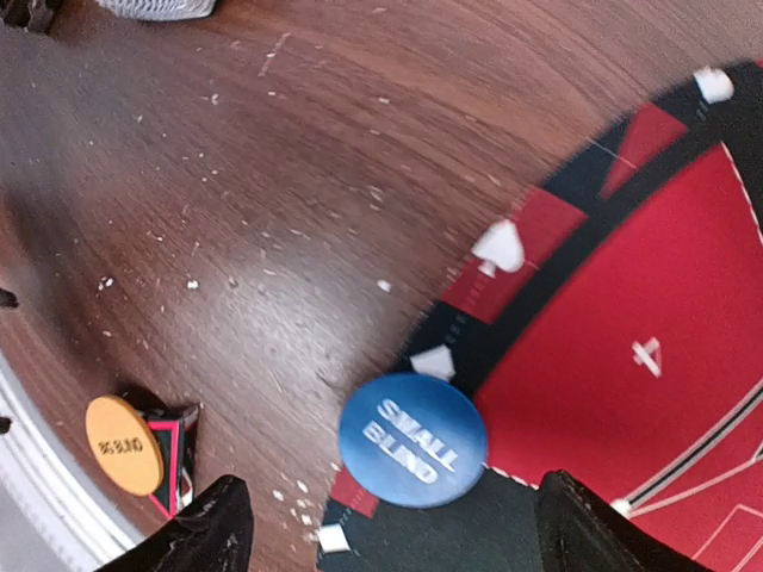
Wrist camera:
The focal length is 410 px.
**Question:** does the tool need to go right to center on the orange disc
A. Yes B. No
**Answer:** B. No

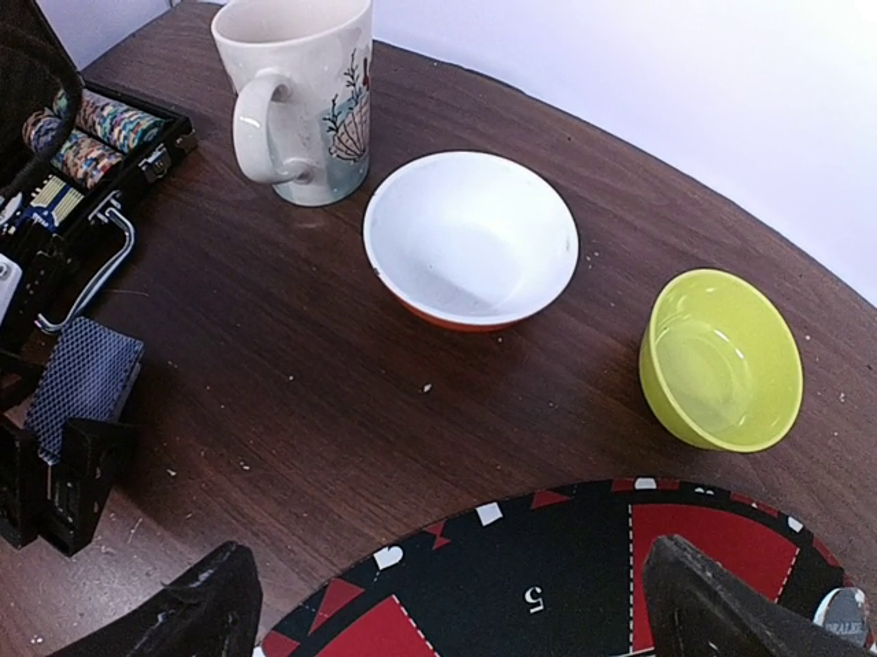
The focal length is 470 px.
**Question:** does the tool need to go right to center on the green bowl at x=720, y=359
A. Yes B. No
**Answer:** A. Yes

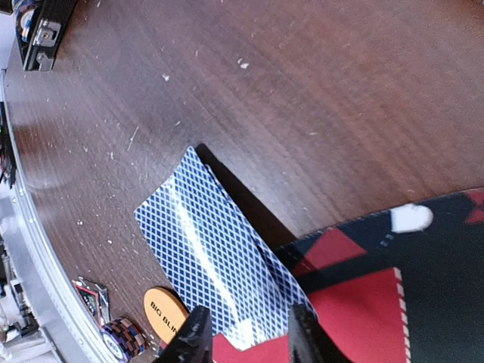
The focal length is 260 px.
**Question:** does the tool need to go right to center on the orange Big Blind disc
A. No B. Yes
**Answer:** A. No

